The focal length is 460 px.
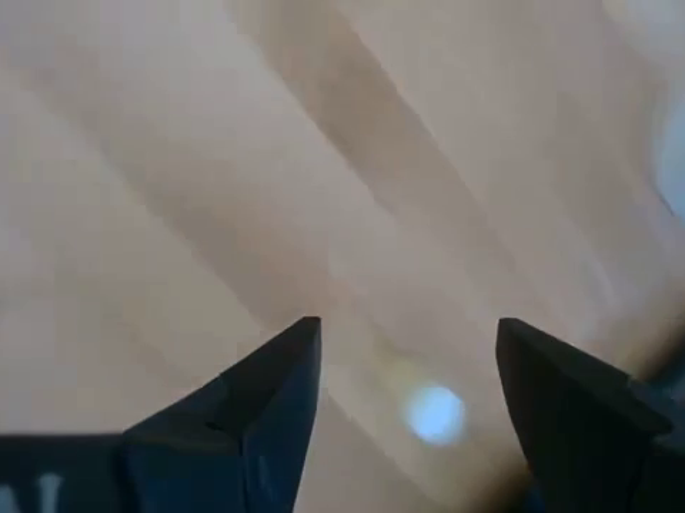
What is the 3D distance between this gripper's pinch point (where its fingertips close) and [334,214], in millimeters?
161

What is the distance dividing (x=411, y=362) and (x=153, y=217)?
0.169 m

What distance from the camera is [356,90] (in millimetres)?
255

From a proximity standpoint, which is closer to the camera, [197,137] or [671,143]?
[197,137]

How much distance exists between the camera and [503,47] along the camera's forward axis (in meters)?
0.269

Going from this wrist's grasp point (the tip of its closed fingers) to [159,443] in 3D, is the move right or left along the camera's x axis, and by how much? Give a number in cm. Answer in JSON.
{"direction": "left", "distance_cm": 3.3}

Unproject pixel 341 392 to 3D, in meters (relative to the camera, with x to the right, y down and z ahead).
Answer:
(0.000, 0.081, 0.278)

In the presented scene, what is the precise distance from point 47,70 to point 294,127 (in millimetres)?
117

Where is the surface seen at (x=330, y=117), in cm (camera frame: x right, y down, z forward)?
(-0.6, -7.6, 25.4)

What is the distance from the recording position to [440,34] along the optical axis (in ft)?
0.853

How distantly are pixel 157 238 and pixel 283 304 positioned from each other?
7.4cm

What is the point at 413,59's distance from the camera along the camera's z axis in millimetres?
259

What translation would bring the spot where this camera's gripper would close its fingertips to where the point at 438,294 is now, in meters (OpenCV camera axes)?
(0.042, 0.005, 0.174)

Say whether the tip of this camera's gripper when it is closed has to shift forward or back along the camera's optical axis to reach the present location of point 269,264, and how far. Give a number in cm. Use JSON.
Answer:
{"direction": "forward", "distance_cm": 15.0}

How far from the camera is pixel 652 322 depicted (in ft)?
1.052

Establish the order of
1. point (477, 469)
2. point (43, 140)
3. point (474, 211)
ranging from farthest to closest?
point (477, 469) > point (474, 211) > point (43, 140)

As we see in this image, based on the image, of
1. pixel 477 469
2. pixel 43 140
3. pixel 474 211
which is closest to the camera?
pixel 43 140

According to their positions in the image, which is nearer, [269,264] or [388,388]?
[269,264]

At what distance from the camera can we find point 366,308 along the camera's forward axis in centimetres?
27.4

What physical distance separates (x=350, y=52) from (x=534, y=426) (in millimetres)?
220

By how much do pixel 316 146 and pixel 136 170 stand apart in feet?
0.302

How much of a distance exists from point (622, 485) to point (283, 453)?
0.051m

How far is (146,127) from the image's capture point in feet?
0.777

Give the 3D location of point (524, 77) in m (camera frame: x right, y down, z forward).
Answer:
(0.112, -0.110, 0.274)

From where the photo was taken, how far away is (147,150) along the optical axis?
23.8cm

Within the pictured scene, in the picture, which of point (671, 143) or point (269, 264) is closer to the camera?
point (269, 264)

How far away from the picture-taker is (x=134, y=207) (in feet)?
0.790
